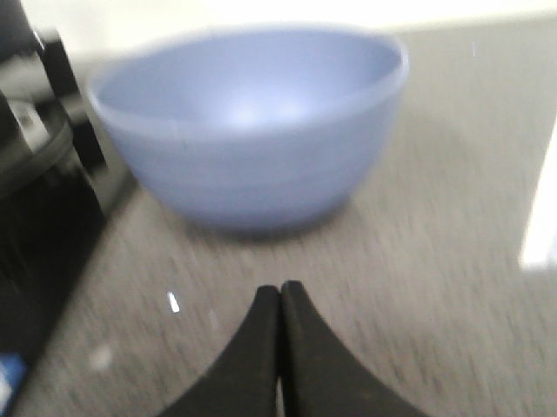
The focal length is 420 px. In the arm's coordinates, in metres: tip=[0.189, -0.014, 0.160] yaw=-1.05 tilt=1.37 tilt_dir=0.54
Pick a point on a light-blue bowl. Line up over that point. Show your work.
Light-blue bowl: at (308, 126)
Where the gripper would land: (297, 414)
Error right in the picture ≈ 0.013 m
Error up in the picture ≈ 0.053 m
Picture right, in the arm's axes = (cos(yaw), sin(yaw)) = (cos(-1.05), sin(-1.05)) = (0.498, -0.867)
Picture up, in the arm's axes = (-sin(yaw), cos(yaw)) = (0.867, 0.498)
Move = error right × picture right + error up × picture up = 0.013 × (0.498, -0.867) + 0.053 × (0.867, 0.498) = (0.052, 0.015) m
Target = tip + move = (0.189, -0.014) + (0.052, 0.015) = (0.241, 0.001) m
Length of the move = √(0.052² + 0.015²) = 0.054 m
Already lined up (within 0.02 m)? 0.054 ≥ 0.02, so no
